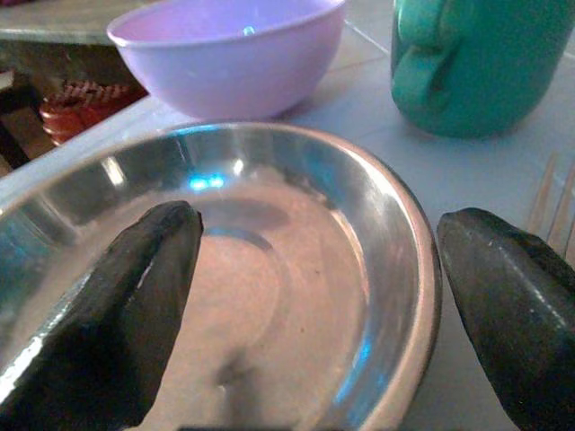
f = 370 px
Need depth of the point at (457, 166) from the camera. About 16.9 cm from the camera.
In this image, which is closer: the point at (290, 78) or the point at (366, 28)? Looks like the point at (290, 78).
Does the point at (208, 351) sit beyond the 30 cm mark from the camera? No.
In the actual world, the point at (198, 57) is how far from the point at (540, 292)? I get 17.0 cm.
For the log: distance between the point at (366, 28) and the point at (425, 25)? Looks like 22.0 cm.
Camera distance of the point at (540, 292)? The point at (540, 292) sits about 6.1 cm away.
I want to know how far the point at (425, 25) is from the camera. Approximately 15.2 cm.
